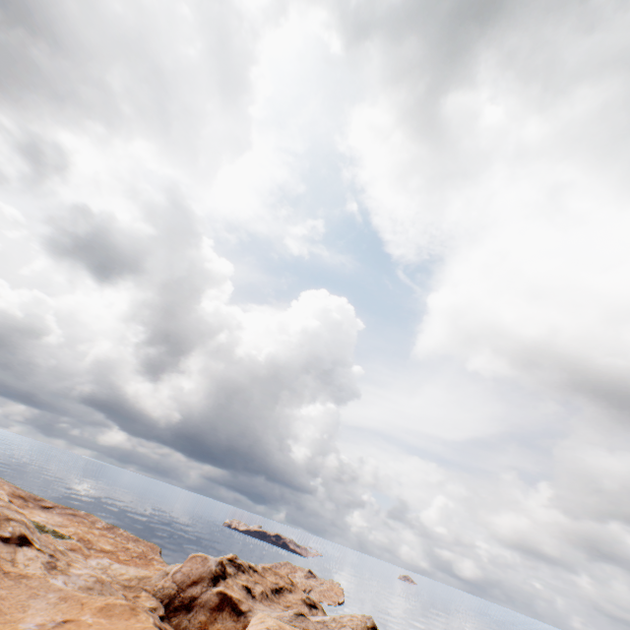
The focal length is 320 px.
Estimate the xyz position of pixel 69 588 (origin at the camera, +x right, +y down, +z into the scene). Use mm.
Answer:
(-19236, 21395, 24672)

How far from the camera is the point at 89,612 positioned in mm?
21000

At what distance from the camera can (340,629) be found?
1252 inches

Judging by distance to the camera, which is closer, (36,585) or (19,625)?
(19,625)

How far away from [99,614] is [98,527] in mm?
32277

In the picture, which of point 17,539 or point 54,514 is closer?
point 17,539

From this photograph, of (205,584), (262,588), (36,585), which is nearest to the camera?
(36,585)

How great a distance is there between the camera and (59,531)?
40562 mm

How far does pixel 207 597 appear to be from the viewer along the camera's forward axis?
33.0 metres

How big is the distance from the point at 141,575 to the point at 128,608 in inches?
697

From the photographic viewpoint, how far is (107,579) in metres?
34.7

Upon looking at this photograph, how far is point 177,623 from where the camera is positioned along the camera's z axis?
104 feet

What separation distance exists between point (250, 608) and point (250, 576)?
1216 cm

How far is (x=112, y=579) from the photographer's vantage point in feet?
115

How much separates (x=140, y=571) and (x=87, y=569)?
13125mm

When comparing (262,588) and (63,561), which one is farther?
(262,588)

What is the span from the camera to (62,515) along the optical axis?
1770 inches

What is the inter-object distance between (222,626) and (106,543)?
920 inches

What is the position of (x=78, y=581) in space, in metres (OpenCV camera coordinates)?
(-20.09, 22.60, 26.73)

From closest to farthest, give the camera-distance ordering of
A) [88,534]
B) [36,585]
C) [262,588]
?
1. [36,585]
2. [262,588]
3. [88,534]

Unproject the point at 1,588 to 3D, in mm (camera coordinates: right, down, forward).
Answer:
(-20933, 18238, 21031)

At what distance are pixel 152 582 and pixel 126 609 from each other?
16.8m

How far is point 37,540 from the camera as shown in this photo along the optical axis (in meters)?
28.6
